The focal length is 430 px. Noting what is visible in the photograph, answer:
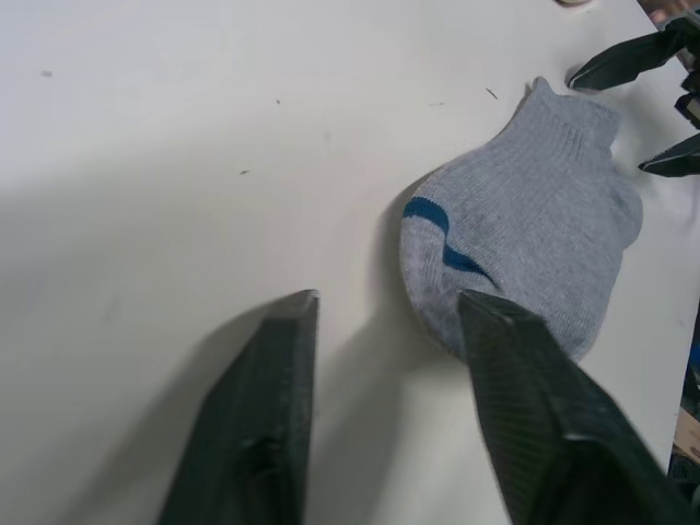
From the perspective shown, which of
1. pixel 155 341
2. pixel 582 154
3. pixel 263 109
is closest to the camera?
pixel 155 341

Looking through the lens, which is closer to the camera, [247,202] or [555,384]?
[555,384]

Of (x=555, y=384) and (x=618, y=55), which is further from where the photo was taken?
(x=618, y=55)

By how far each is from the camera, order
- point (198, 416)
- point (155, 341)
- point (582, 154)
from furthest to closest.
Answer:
point (582, 154)
point (155, 341)
point (198, 416)

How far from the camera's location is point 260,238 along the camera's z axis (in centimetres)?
10.7

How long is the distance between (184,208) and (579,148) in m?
0.218

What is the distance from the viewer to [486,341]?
0.082 meters

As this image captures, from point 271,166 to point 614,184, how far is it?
18.6 cm

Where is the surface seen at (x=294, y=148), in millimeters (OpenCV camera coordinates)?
(-16, -33, 125)

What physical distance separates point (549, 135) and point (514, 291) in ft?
0.415

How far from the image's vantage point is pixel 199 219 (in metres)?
0.101

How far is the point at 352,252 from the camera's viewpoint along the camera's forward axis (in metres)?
0.121

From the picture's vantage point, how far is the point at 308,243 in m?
0.114

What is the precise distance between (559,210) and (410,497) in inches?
5.04

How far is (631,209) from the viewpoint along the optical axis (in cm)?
21.3

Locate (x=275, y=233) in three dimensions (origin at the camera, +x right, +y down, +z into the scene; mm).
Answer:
(-19, -7, 110)

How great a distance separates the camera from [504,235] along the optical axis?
5.62 inches

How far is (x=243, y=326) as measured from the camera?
9.7 cm

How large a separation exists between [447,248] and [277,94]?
0.223ft

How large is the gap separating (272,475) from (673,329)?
25.2 cm

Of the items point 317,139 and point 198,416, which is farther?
point 317,139

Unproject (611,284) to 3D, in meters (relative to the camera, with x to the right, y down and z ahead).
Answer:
(0.110, 0.010, 0.179)

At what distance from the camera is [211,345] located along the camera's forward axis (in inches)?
3.64
